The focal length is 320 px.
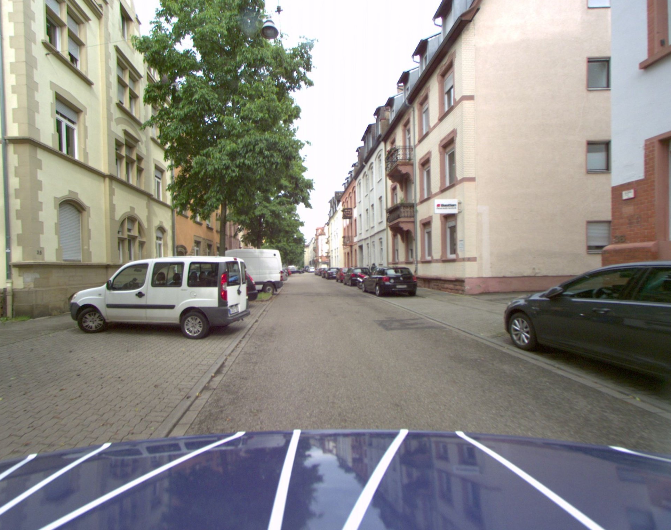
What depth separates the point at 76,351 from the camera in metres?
5.65

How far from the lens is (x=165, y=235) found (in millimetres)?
17944

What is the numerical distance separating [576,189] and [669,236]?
28.7 feet

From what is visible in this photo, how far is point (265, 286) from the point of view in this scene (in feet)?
58.5

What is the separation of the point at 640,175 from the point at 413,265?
42.4 ft

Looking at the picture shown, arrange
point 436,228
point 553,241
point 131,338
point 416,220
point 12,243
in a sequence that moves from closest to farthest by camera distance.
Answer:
point 131,338 → point 12,243 → point 553,241 → point 436,228 → point 416,220

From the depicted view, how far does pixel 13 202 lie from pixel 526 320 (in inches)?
514

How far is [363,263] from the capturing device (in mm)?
33839

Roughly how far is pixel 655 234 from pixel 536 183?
8119 mm

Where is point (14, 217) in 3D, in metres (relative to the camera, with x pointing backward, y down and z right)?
(-8.24, -1.41, -9.46)

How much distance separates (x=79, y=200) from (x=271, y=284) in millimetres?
9976

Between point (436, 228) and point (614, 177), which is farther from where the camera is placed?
point (436, 228)

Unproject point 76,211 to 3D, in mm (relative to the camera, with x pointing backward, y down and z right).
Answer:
(-10475, -1960, -9438)

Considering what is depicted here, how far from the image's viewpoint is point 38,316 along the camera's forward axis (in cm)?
845

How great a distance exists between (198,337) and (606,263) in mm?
9083

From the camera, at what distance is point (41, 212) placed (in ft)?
29.0

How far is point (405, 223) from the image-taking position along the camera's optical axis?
19.4 meters

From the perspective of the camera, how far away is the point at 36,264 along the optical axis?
854cm

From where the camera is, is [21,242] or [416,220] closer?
[21,242]

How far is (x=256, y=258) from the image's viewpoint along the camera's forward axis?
17292 millimetres

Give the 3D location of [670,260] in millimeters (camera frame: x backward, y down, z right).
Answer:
(-6698, -67, 6132)

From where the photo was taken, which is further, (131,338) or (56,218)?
(56,218)

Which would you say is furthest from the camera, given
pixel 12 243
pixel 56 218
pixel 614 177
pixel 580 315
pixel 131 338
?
pixel 56 218
